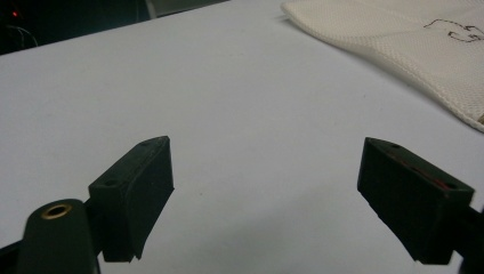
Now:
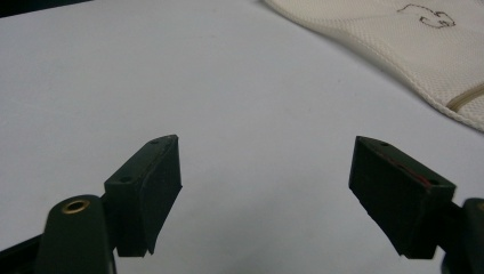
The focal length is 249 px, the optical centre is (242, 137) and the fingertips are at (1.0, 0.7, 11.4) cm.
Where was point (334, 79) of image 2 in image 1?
[360, 94]
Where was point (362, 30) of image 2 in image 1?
[388, 46]
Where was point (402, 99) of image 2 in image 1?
[430, 114]
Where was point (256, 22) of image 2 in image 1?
[281, 40]
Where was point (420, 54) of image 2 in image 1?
[449, 68]
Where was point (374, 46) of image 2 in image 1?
[401, 61]
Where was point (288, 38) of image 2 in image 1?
[313, 55]
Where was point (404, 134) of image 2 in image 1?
[433, 148]
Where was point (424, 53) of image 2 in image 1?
[452, 67]
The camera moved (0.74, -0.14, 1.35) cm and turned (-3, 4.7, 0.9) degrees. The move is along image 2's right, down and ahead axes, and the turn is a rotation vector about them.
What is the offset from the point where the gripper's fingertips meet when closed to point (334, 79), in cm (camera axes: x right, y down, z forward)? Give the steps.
Same point in image 1: (360, 94)
Lens distortion: small
Corrected for the turn = (360, 94) rotated by (3, -4.7, -0.9) degrees = (336, 81)
Parallax in x = 336 − 334 = 2 px, too small to triangulate
Estimated depth ≈ 24.0 cm
Right of the camera = (x − centre x) × depth / focal length = (334 − 242) × 24.0 / 249 = 8.9 cm
Down from the camera = (y − centre y) × depth / focal length = (79 − 137) × 24.0 / 249 = -5.6 cm
Offset = (right, down, depth) − fingertips = (8.9, -5.6, 24.0) − (1.0, 0.7, 11.4) = (7.9, -6.3, 12.6) cm
Between the fingers? no
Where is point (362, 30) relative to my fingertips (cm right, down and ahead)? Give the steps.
Same point in image 1: (388, 46)
Lens distortion: small
Corrected for the turn = (388, 46) rotated by (3, -4.7, -0.9) degrees = (363, 33)
Parallax in y = 33 − 30 = 3 px, too small to triangulate
Estimated depth ≈ 29.0 cm
Right of the camera ≈ 14.2 cm
Down from the camera ≈ -12.6 cm
Offset = (right, down, depth) − fingertips = (14.2, -12.6, 29.0) − (1.0, 0.7, 11.4) = (13.2, -13.3, 17.6) cm
Between the fingers? no
